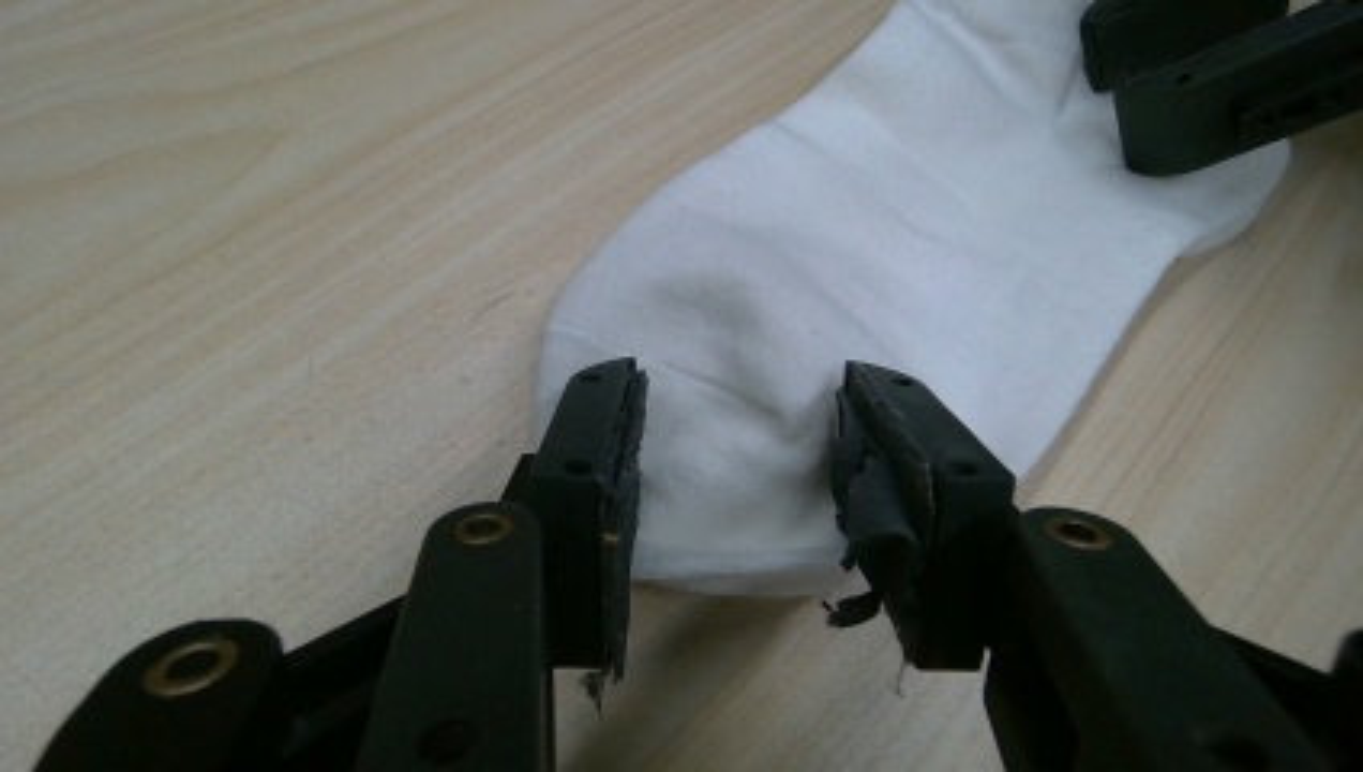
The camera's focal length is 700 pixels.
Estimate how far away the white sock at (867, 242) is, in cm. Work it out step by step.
Actual size ≈ 8.3 cm
Edge pixels: (771, 119), (1037, 459)
Apparent size = √((1037 − 771)² + (459 − 119)²) = 432 px
Depth = focal length × actual size / apparent size = 700 × 8.3 / 432 = 13.4 cm
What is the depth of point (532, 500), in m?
0.071
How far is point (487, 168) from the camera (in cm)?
14.0
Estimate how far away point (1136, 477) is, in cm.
12.9
